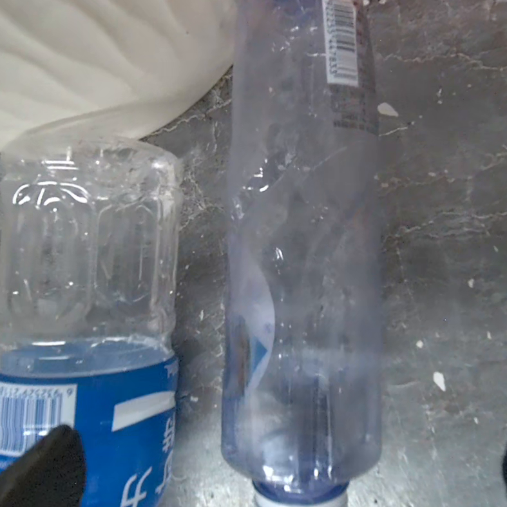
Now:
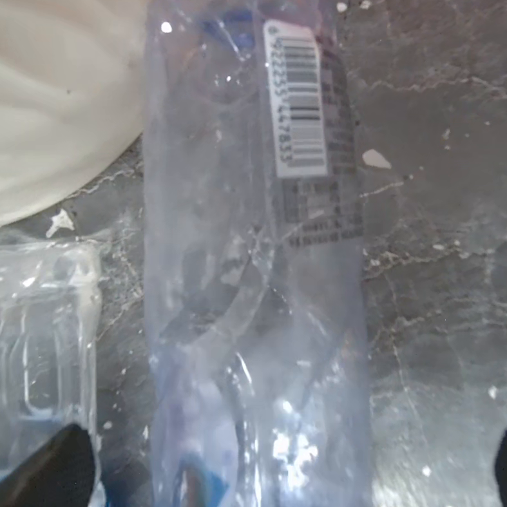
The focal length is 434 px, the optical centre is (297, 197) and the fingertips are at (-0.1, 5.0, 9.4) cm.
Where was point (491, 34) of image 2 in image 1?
[473, 24]
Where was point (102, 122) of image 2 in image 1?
[196, 65]
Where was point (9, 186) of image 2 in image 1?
[133, 101]
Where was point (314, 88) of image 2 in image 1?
[352, 32]
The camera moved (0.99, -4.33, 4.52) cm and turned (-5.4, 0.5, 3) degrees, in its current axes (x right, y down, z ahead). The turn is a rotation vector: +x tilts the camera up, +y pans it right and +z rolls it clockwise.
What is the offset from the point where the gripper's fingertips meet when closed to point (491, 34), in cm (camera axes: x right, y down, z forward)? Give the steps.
Match in image 1: (473, 24)
Lens distortion: small, but non-square pixels can throw off triangulation
Estimated depth: about 13.1 cm
Right of the camera: about 5.9 cm
Down from the camera: about -4.6 cm
From the fingertips = (right, down, depth) - fingertips = (5.9, -4.6, 13.1) - (-0.1, 5.0, 9.4) = (6.0, -9.6, 3.7) cm
Between the fingers? no
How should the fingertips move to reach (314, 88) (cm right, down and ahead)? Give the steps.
Match in image 1: (352, 32)
Lens distortion: small
Without the rotation = (352, 32) rotated by (5.4, -0.5, -3) degrees = (340, -19)
Parallax in y = -19 - 88 = -107 px
Pixels from centre = -19 - 197 = -216 px
Depth = (focal length * move down - pixels from centre * move ahead) / parallax = (434 * (-4.33) - (-216) * 4.52) / (-107) = (-1879.22 - (-976.32)) / (-107) = -902.9 / (-107) = 8.4 cm
Right of the camera = (x - centre x) * depth / focal length = (314 - 297) * 8.4 / 434 = 0.3 cm
Down from the camera = (y - centre y) * depth / focal length = (88 - 197) * 8.4 / 434 = -2.1 cm
From the fingertips = (right, down, depth) - fingertips = (0.3, -2.1, 8.4) - (-0.1, 5.0, 9.4) = (0.4, -7.1, -1.0) cm
Between the fingers? no
